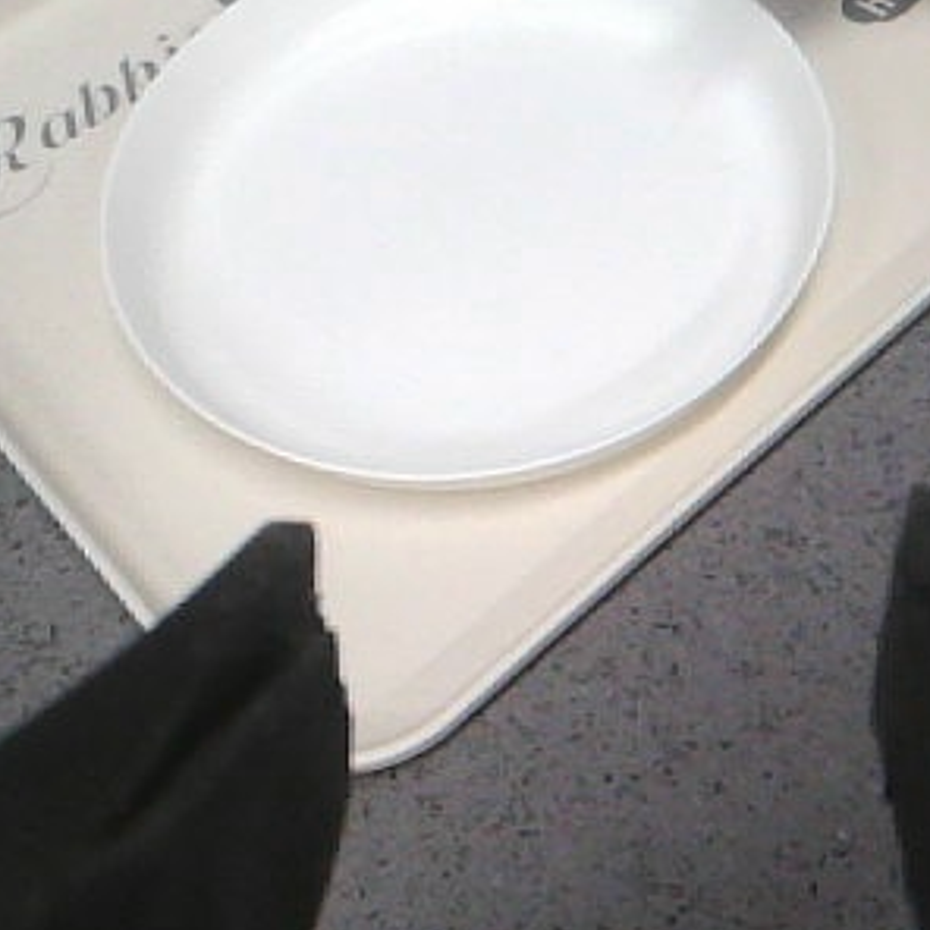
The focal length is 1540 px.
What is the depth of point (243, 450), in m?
0.361
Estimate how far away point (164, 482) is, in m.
0.358
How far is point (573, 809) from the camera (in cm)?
30.6
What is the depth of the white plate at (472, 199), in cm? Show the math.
Actual size: about 18.2 cm
Opposite edges: (105, 201), (831, 201)
Apparent size = 831 - 105 = 726 px
Distance from the camera = focal length * actual size / apparent size = 1540 * 18.2 / 726 = 38.6 cm
